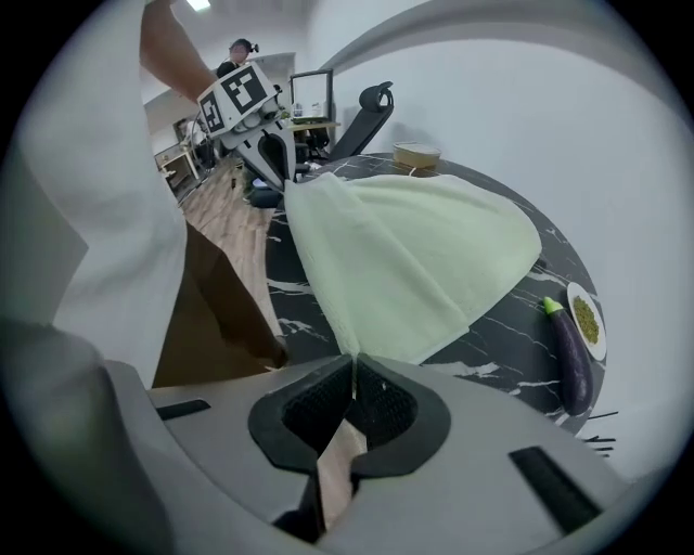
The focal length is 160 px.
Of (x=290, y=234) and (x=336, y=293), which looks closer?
(x=336, y=293)

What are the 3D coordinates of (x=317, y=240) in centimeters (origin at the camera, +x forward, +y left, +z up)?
(18.1, 4.0, 4.0)

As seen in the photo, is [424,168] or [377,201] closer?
[377,201]

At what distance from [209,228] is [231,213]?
0.30 meters

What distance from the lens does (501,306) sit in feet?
0.51

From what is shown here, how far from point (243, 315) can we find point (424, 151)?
681 millimetres

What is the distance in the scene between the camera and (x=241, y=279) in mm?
1001

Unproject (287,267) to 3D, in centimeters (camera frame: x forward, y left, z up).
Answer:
(18.3, 7.6, 1.0)

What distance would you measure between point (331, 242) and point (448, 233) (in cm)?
15.9

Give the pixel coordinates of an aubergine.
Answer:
(572,357)

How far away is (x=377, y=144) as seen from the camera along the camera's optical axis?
111.5 centimetres

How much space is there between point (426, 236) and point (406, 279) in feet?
0.26

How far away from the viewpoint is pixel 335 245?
0.595 feet

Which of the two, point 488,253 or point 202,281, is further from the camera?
point 202,281

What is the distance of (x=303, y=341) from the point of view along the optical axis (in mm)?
134

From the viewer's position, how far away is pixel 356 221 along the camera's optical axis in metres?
0.20

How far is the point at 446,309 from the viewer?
0.15 meters

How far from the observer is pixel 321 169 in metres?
0.37
